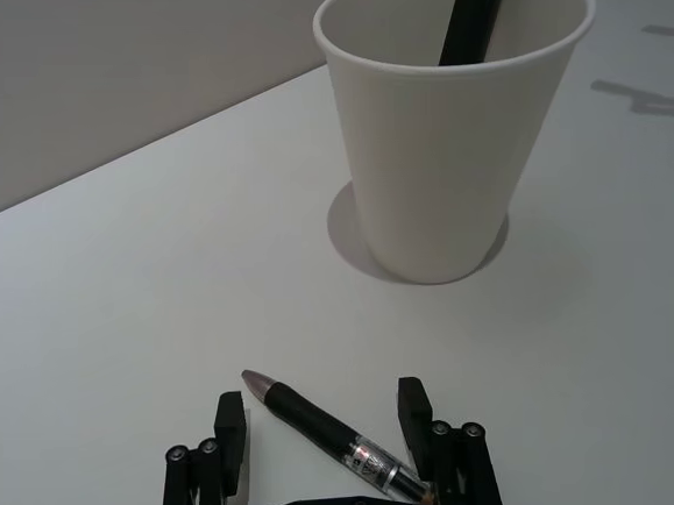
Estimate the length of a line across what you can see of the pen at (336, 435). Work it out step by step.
Real size ≈ 1.2 cm
Edge pixels: (326, 451), (344, 423)
Apparent size = √((344 - 326)² + (451 - 423)²) = 33 px
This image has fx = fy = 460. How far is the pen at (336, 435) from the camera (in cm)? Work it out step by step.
Distance from the camera = focal length × real size / apparent size = 460 × 1.2 / 33 = 16.7 cm
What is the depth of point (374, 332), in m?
0.209
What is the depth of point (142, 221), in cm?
27.8
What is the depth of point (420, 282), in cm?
22.0
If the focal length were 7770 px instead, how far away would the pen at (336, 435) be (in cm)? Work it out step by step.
Distance from the camera = focal length × real size / apparent size = 7770 × 1.2 / 33 = 282.5 cm
